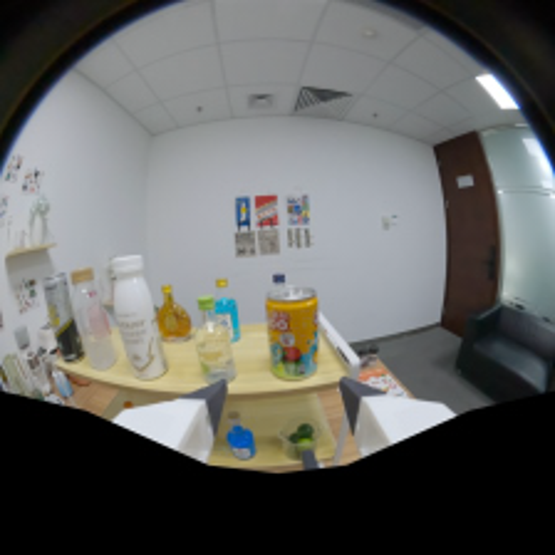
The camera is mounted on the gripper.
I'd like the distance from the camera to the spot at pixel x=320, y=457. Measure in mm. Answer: 243 millimeters
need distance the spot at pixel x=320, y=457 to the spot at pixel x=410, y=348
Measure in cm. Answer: 239.1 centimeters
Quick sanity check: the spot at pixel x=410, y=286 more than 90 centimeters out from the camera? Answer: Yes
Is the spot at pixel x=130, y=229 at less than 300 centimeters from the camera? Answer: Yes
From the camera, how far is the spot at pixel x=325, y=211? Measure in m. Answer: 2.006 meters
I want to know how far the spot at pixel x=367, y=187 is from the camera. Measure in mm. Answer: 1995 millimeters
